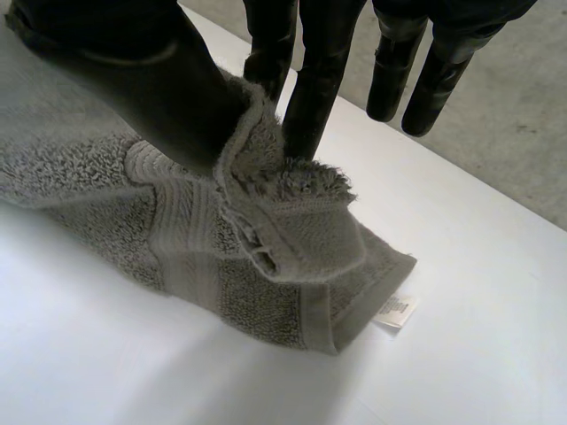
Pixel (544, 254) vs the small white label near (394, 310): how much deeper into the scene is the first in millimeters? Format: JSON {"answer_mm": 133}
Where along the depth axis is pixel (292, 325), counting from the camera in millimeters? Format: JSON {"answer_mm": 344}
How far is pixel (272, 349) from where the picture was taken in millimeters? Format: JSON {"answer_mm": 337}
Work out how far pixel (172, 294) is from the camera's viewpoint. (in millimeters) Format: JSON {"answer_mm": 344}
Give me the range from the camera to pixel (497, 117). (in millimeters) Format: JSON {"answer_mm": 586}
